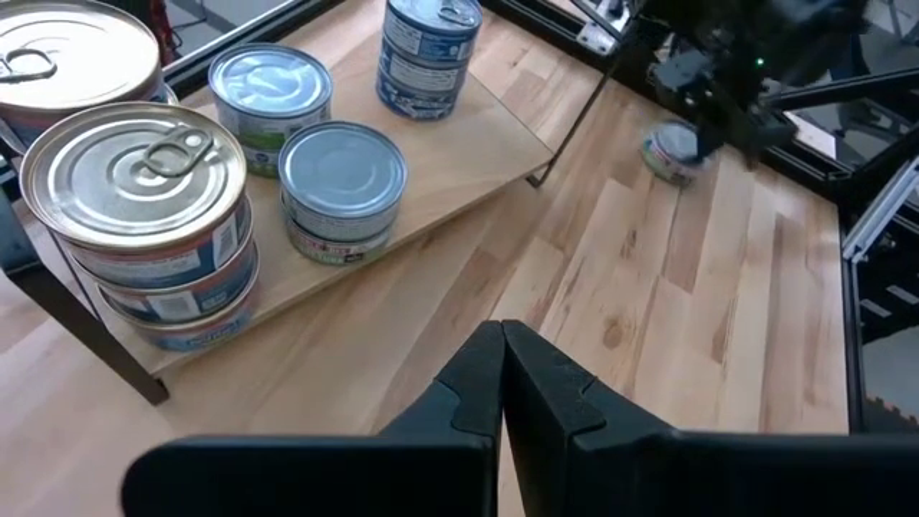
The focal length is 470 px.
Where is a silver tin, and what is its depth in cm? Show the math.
Position in the image: (428, 26)
Opposite edges: (384, 30), (477, 30)
Span in pixels = 477 - 384 = 93 px
Physical span: about 8.2 cm
Distance from the camera = focal length * physical span / span in pixels = 470 * 8.2 / 93 = 41.4 cm
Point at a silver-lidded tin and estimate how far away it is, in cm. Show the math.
Position in the image: (132, 173)
Opposite edges: (123, 104), (147, 288)
Span in pixels = sqrt((147 - 123)^2 + (288 - 104)^2) = 186 px
Physical span: about 9.0 cm
Distance from the camera = focal length * physical span / span in pixels = 470 * 9.0 / 186 = 22.7 cm
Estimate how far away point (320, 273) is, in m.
0.35
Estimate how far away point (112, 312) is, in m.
0.29
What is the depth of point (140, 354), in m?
0.28
